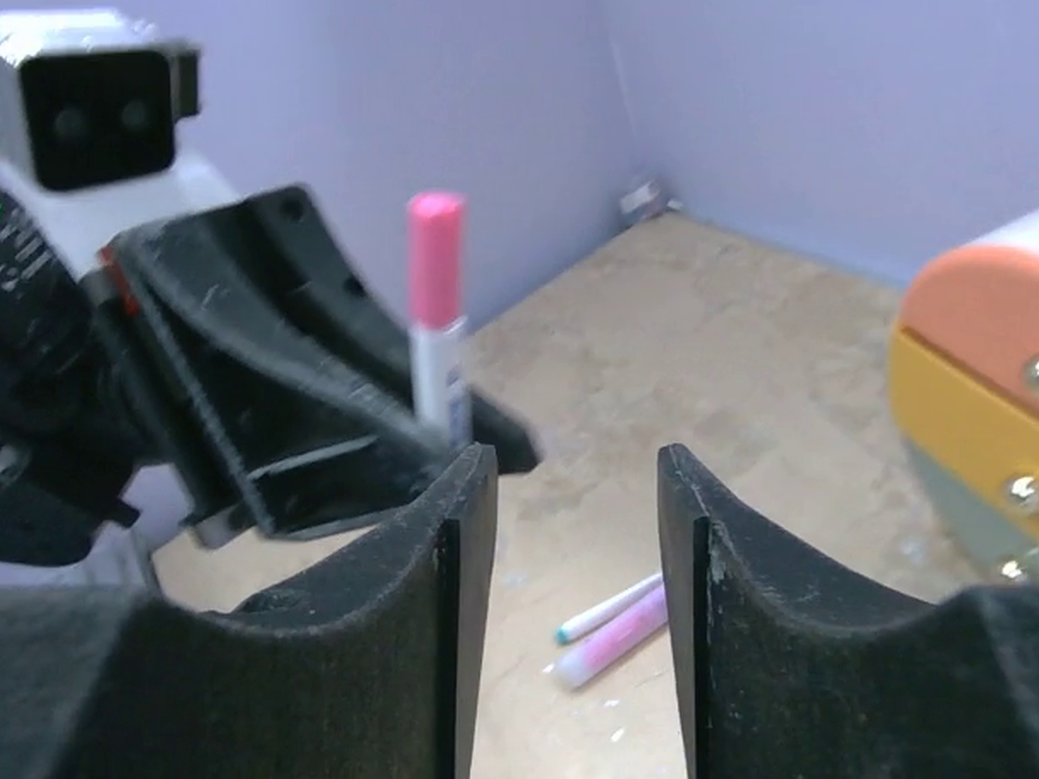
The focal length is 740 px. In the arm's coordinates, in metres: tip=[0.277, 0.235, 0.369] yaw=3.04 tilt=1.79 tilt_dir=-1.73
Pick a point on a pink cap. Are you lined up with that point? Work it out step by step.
Pink cap: pixel (436, 208)
Spot straight below the gripper: below the picture
Gap right in the picture: about -0.021 m
Gap up in the picture: about 0.047 m
Picture right, in the arm's axes = (cos(yaw), sin(yaw)) = (cos(3.04), sin(3.04)) = (-0.995, 0.101)
Picture up, in the arm's axes = (-sin(yaw), cos(yaw)) = (-0.101, -0.995)
Move = gap right * picture right + gap up * picture up = -0.021 * (-0.995, 0.101) + 0.047 * (-0.101, -0.995) = (0.016, -0.049) m
Target = tip + move = (0.277, 0.235) + (0.016, -0.049) = (0.293, 0.186) m
Length of the move = sqrt(0.016^2 + (-0.049)^2) = 0.052 m
Lined up (within 0.02 m)? 0.052 >= 0.02, so no
